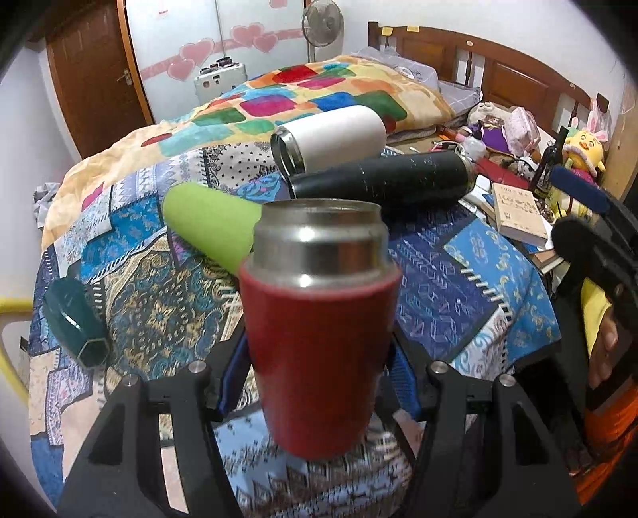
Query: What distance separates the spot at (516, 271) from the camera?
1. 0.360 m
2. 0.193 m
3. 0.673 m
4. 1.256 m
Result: 2
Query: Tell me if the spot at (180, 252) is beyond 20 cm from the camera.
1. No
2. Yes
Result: 2
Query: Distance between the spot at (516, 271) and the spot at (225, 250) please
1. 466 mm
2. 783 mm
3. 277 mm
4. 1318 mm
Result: 3
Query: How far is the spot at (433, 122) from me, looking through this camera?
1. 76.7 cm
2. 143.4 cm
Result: 1
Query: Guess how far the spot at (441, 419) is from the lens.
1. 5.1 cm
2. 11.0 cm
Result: 1
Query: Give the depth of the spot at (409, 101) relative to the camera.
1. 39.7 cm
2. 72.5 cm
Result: 2
